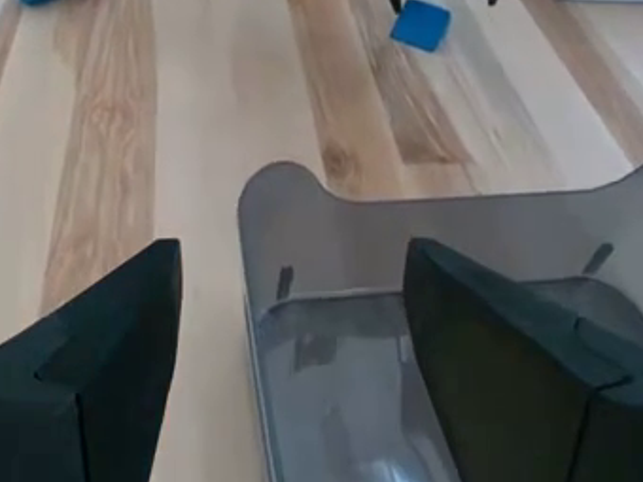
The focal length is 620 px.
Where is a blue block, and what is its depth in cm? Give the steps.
Location: (422, 25)
Opposite edges: (397, 16), (445, 33)
Apparent size = sqrt((445 - 397)^2 + (33 - 16)^2) = 51 px
Real size: about 3.3 cm
Distance from the camera = focal length * real size / apparent size = 620 * 3.3 / 51 = 40.1 cm
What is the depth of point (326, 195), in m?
0.220
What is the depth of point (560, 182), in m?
0.325
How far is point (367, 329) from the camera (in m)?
0.259
